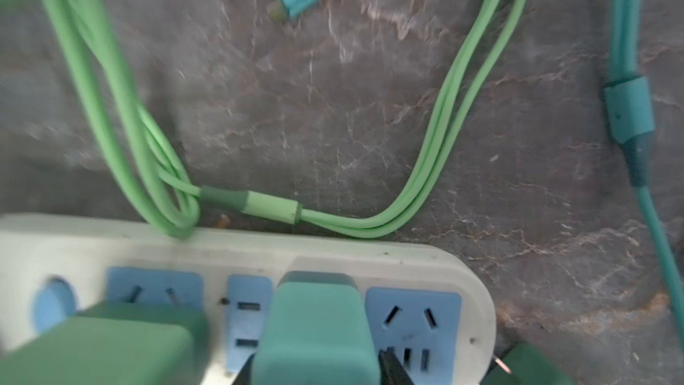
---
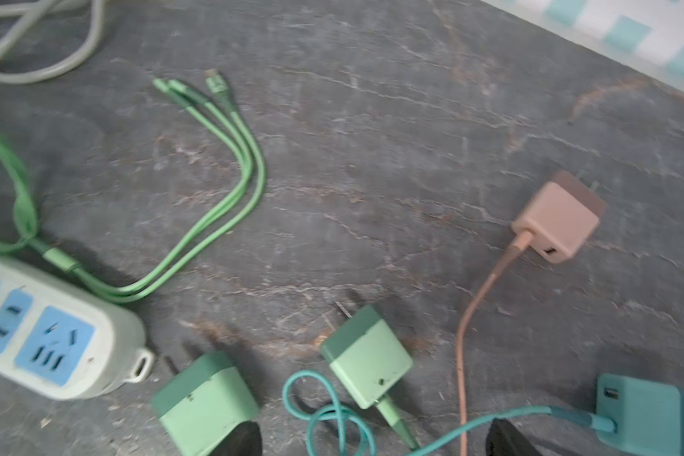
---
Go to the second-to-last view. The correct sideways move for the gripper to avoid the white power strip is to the right.
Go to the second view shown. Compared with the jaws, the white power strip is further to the left in the image.
